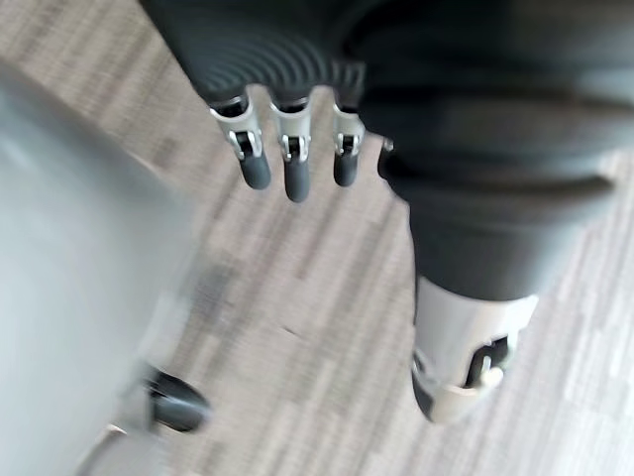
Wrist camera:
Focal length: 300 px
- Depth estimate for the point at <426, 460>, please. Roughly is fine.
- Roughly 28 in.
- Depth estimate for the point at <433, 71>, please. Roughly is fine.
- Roughly 2 in.
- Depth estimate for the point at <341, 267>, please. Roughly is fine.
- Roughly 25 in.
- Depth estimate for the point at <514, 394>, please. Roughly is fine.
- Roughly 32 in.
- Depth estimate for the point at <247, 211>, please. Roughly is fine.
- Roughly 22 in.
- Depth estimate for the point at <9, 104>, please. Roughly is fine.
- Roughly 7 in.
